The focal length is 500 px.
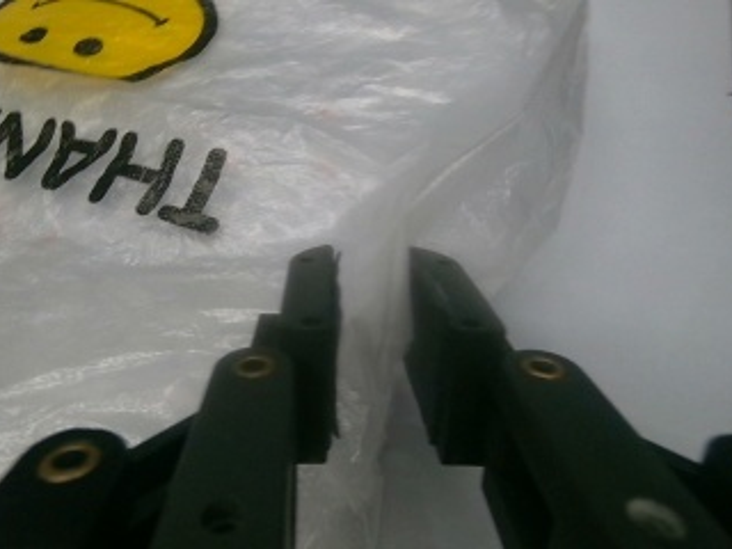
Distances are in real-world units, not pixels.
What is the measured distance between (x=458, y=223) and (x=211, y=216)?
0.220 feet

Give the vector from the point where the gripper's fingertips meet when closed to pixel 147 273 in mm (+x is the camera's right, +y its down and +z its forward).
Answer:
(-56, -7, 10)

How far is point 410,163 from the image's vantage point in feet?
0.48

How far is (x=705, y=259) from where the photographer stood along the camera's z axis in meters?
0.14

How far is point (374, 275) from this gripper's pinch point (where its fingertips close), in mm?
7

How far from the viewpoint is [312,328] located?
0.08 metres

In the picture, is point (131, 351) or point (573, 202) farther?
point (573, 202)

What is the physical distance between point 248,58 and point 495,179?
0.10 metres

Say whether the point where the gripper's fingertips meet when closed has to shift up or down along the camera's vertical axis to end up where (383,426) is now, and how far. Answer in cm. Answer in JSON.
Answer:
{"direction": "down", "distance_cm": 2.2}

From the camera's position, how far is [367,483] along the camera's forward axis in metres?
0.09

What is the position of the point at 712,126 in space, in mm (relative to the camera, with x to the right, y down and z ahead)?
(109, -46, 164)

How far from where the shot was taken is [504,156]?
0.14 meters

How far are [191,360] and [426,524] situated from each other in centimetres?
5.6

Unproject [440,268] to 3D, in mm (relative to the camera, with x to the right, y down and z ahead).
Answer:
(14, -1, 97)

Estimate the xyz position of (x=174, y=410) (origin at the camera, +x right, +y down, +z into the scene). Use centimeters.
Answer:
(-3.8, 2.7, 9.5)

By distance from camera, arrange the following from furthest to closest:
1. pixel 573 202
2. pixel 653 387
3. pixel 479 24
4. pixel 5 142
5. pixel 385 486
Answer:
pixel 479 24, pixel 5 142, pixel 573 202, pixel 653 387, pixel 385 486

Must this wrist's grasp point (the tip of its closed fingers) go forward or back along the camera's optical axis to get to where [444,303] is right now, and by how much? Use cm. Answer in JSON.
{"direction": "back", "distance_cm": 2.9}

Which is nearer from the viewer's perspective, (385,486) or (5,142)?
(385,486)

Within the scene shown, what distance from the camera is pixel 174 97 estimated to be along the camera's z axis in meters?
0.17

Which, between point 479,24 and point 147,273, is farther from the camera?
point 479,24

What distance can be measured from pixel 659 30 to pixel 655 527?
0.665 ft

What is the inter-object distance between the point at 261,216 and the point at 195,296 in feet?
0.10

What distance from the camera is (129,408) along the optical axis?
0.10m

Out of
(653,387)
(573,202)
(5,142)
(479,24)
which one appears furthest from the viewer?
(479,24)

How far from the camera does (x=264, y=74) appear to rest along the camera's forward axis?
177mm

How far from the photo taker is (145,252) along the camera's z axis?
0.420ft

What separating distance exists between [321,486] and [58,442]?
0.05 m
